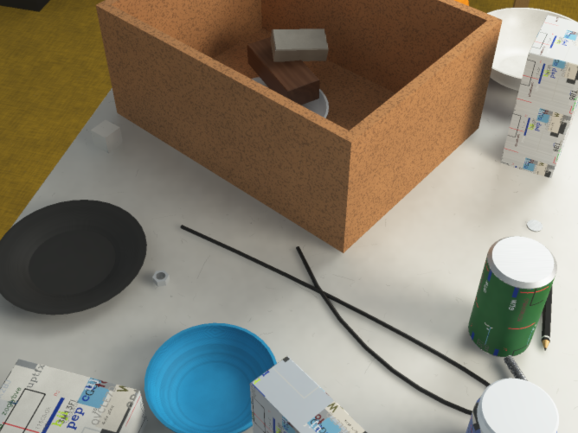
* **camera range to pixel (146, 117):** 1.057 metres
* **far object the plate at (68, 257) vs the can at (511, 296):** the plate
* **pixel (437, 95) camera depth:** 0.917 metres
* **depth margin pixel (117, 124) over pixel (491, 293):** 0.323 metres
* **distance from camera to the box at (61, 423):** 0.709 metres
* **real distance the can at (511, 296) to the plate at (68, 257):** 0.495 metres
